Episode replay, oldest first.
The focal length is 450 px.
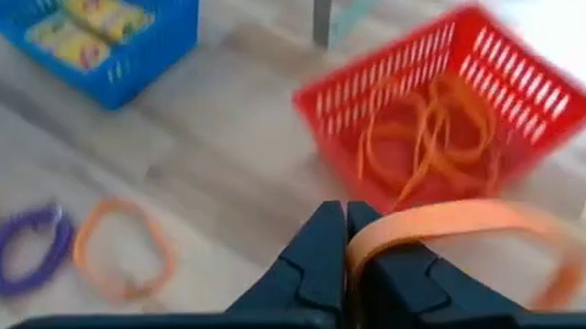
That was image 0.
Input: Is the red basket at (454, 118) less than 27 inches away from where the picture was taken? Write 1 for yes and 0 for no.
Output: 1
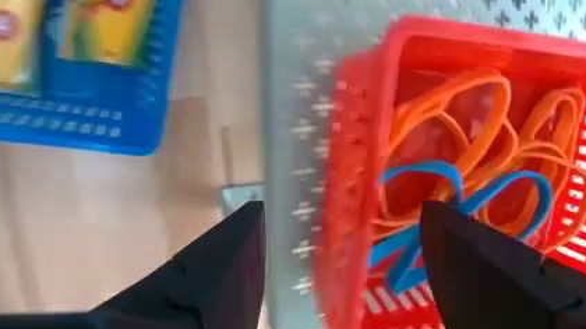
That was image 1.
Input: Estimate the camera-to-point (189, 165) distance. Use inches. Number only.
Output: 11.4
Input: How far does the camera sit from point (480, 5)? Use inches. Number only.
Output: 12.2
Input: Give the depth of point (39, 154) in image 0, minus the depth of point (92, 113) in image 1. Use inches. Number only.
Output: 3.3
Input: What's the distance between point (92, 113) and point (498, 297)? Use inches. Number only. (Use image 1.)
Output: 8.5
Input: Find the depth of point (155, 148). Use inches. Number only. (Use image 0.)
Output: 12.4
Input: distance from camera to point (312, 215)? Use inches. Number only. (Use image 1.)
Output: 13.0
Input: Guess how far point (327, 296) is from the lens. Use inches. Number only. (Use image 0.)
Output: 2.5
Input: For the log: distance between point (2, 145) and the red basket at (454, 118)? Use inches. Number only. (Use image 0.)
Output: 12.5
